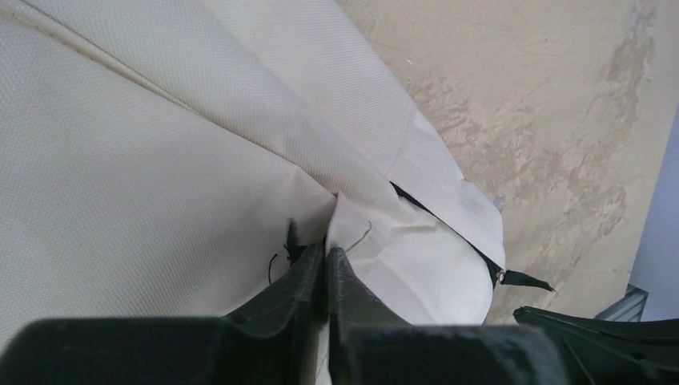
<question>Point column 592, row 220 or point column 97, row 156, which one's closer? Reply in plain English.</question>
<answer>Point column 97, row 156, I think.</answer>
<question>Find how much deeper point column 608, row 70 is than point column 548, row 43 in this image. A rough figure will do. Reply in plain English.</question>
<answer>Point column 608, row 70 is farther by 6 cm.</answer>
<question>Check whether point column 523, row 80 lies at a greater depth than point column 389, row 224. Return a boolean.</question>
<answer>true</answer>
<question>Give the depth of point column 588, row 122 relative to the camera. A rough figure will do. Reply in plain English.</question>
<answer>Somewhere near 39 cm.</answer>
<question>how far is point column 588, row 122 from point column 97, row 156 in real life
A rough figure will do. Reply in plain English.</question>
<answer>46 cm or so.</answer>
<question>Please give distance of point column 592, row 220 from point column 608, row 70. A rough figure will do. Reply in plain English.</question>
<answer>They're about 20 cm apart.</answer>
